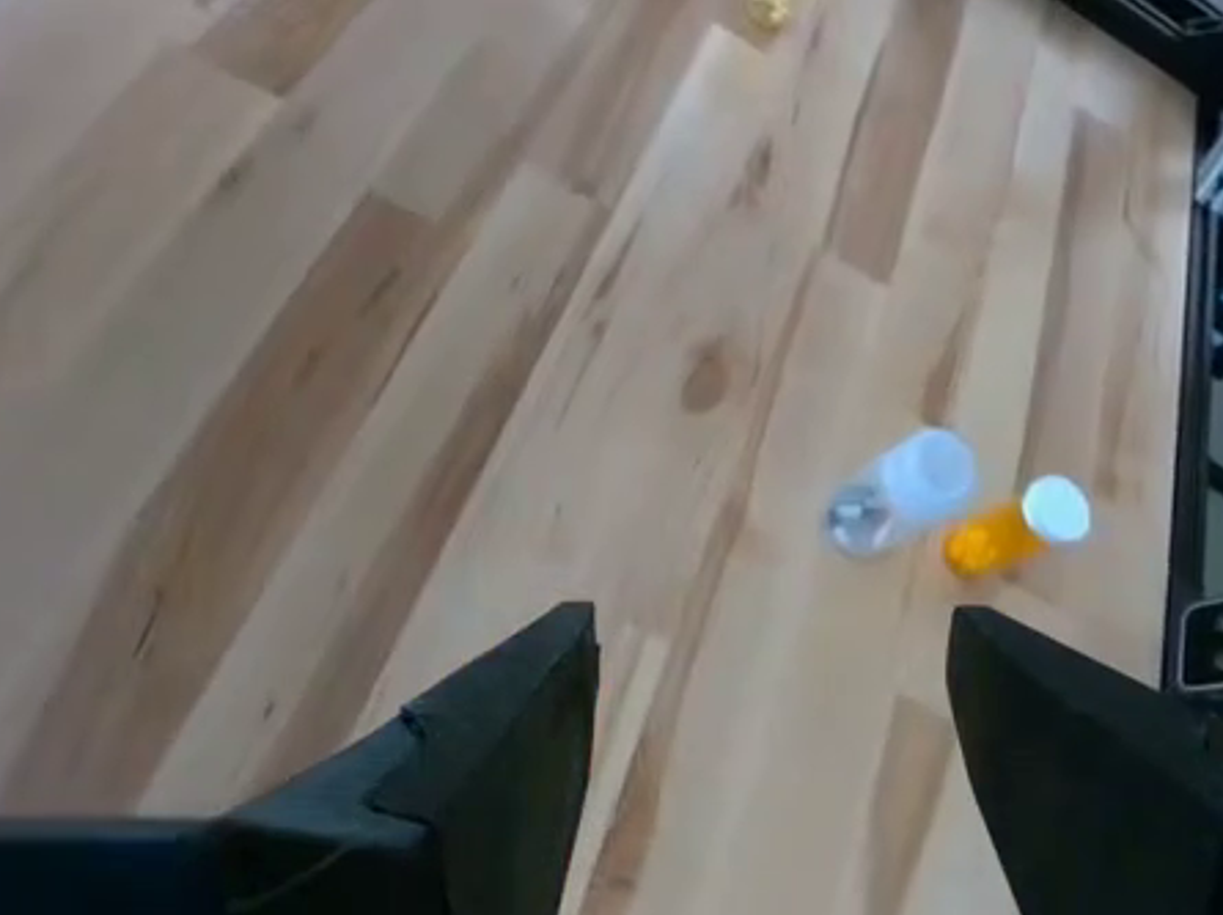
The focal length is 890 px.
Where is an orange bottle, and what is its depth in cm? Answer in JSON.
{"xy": [1007, 528], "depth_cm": 35.6}
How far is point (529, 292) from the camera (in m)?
0.36
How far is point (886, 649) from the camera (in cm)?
36.3
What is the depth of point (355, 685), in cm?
28.5
